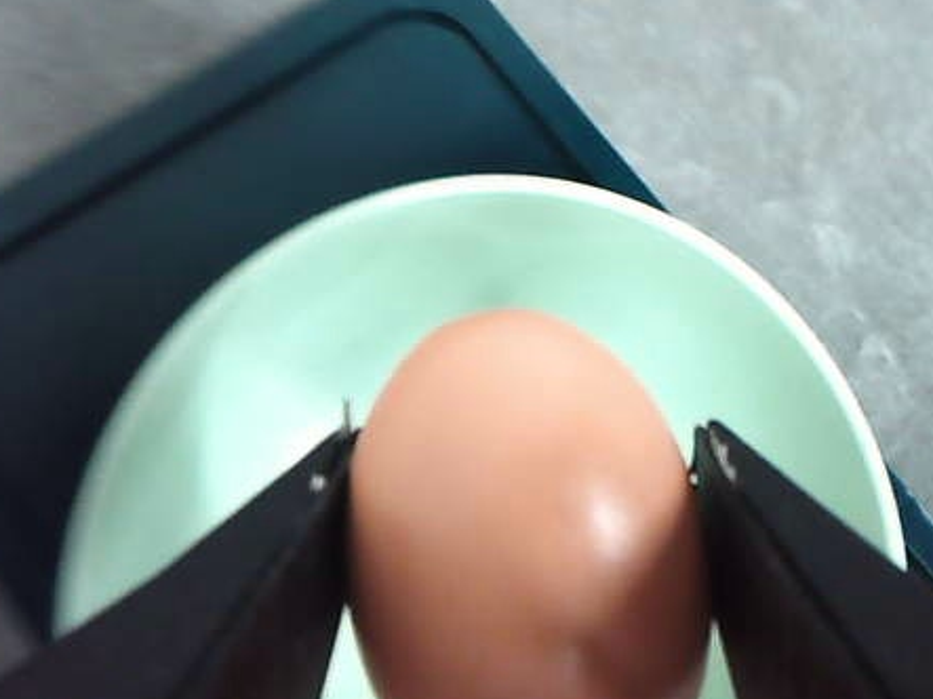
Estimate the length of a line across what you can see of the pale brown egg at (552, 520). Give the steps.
Actual size: about 4.0 cm
Endpoints: (350, 520), (696, 520)
Size in the image = 696 - 350 = 346 px
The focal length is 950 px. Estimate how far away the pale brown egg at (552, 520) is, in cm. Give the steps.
Distance = focal length * actual size / size in the image = 950 * 4.0 / 346 = 11.0 cm
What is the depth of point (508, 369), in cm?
11.2
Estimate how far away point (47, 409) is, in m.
0.210
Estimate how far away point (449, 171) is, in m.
0.240
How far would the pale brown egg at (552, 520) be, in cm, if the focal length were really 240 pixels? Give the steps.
Distance = focal length * actual size / size in the image = 240 * 4.0 / 346 = 2.8 cm
